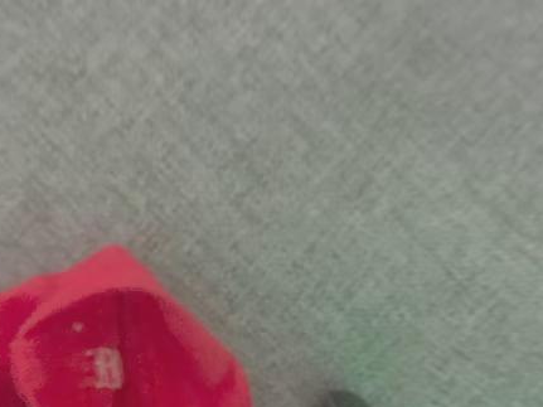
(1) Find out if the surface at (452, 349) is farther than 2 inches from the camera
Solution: yes
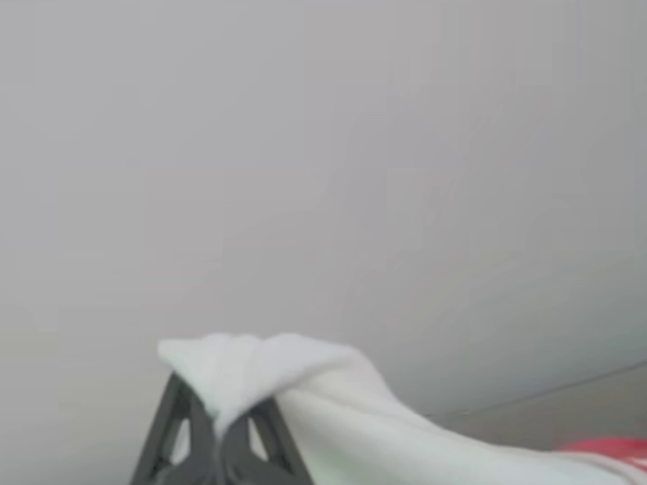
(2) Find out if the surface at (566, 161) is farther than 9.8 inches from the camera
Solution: yes
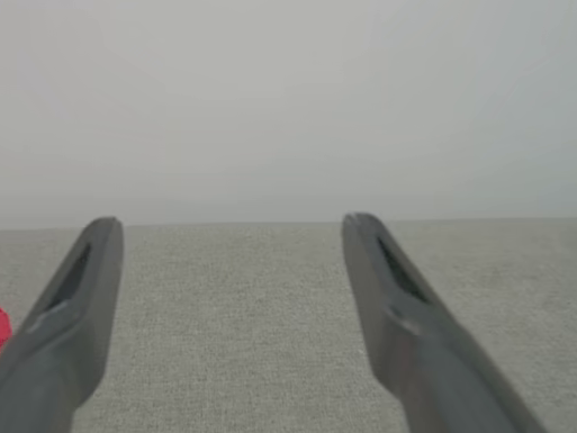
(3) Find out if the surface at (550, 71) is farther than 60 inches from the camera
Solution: no
